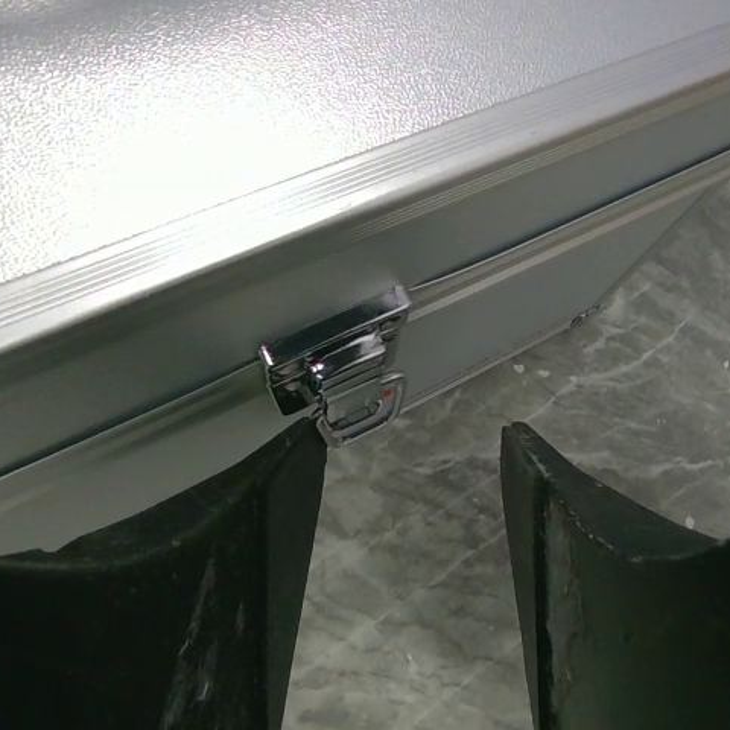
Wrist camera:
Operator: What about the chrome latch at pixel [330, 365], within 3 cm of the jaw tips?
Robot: no
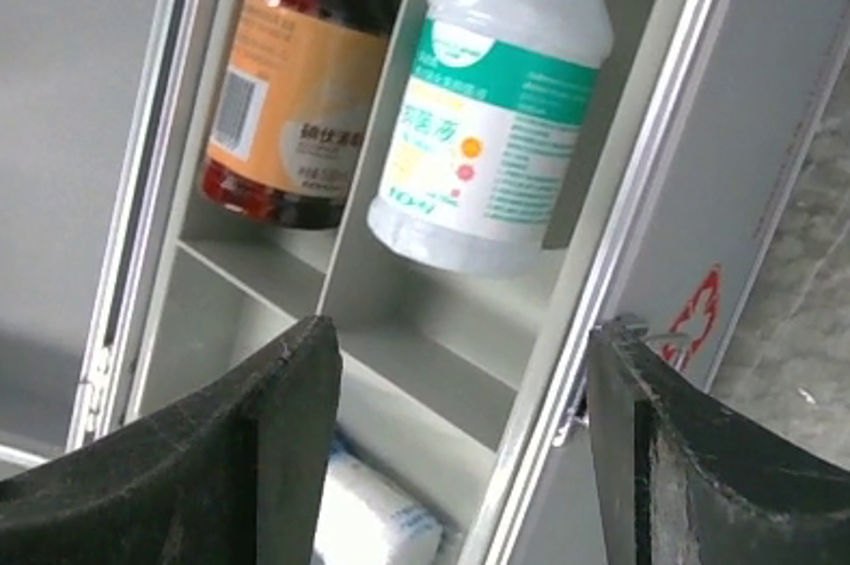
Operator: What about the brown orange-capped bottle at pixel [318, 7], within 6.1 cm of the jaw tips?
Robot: no
